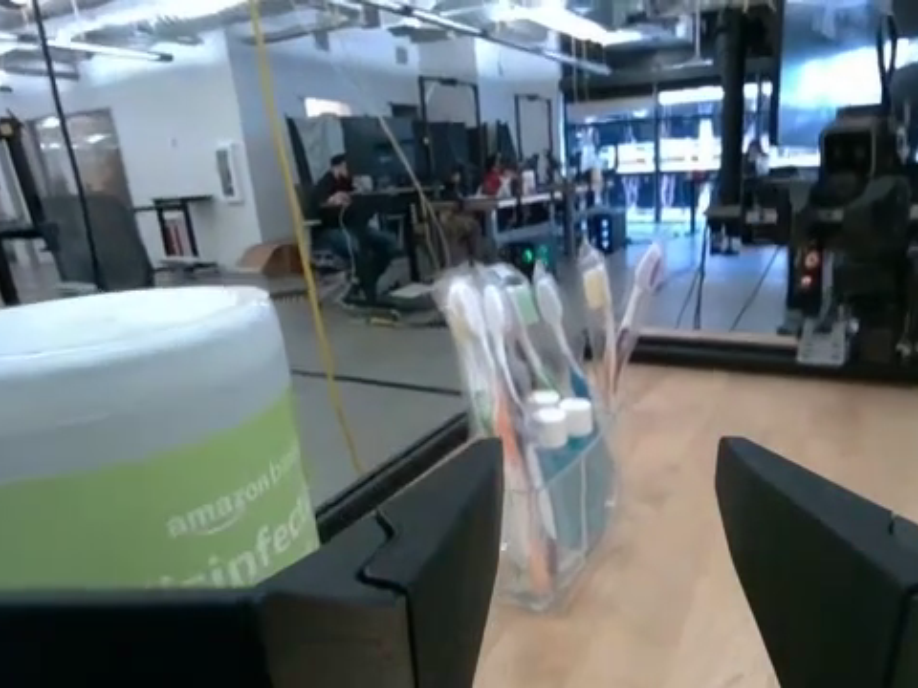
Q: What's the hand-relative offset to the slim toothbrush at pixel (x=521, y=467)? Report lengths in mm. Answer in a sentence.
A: Move 28 millimetres to the left, 134 millimetres down and 224 millimetres forward.
